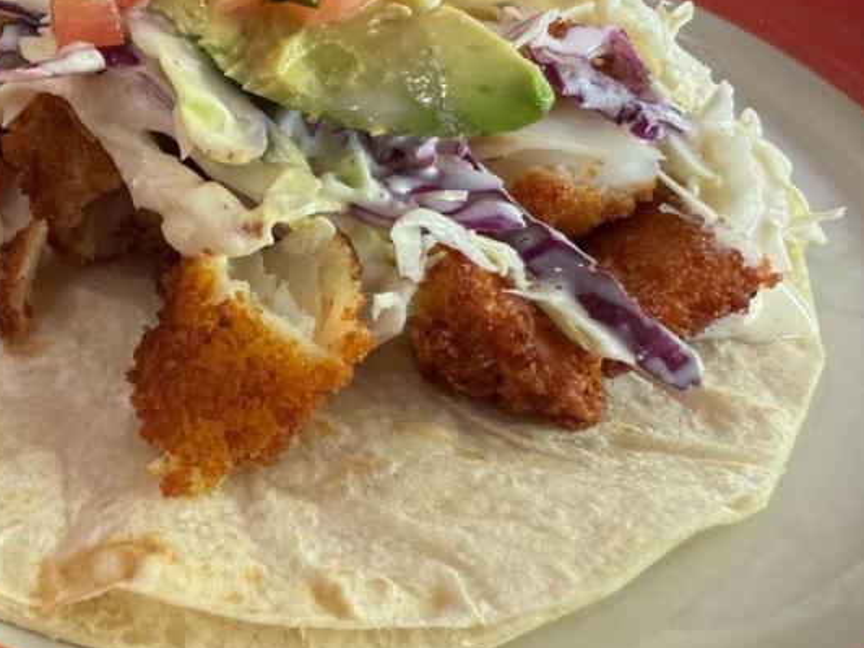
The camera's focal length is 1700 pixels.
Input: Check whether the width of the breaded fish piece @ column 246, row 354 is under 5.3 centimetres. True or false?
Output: true
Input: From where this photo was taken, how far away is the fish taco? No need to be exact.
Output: approx. 23 centimetres
